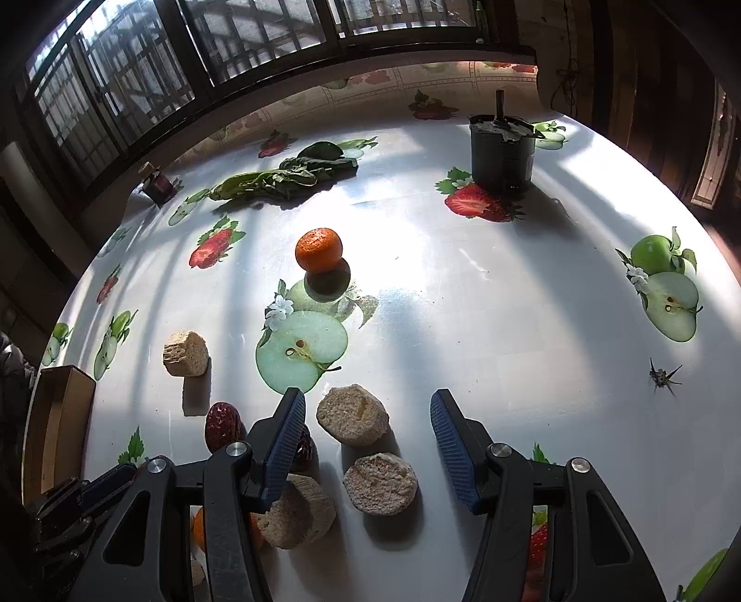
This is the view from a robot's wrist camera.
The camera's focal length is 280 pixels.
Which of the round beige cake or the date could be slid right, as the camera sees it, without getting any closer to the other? The round beige cake.
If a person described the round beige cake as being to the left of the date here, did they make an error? Yes.
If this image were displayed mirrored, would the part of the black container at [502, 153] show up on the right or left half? Left.
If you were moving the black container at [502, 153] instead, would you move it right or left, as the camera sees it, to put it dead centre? Left.
